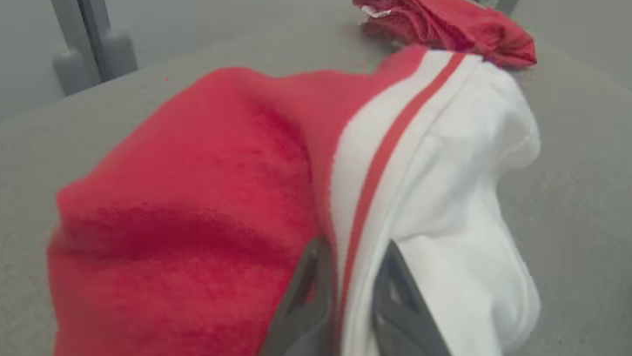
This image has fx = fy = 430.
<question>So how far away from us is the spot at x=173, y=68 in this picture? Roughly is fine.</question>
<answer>40 cm</answer>
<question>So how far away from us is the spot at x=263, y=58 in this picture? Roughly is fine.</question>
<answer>42 cm</answer>
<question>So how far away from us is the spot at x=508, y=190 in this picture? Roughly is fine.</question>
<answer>32 cm</answer>
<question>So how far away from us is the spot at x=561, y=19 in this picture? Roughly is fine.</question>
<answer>106 cm</answer>
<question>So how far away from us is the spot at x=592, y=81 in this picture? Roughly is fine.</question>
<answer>47 cm</answer>
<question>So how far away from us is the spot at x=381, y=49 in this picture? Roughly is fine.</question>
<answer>45 cm</answer>
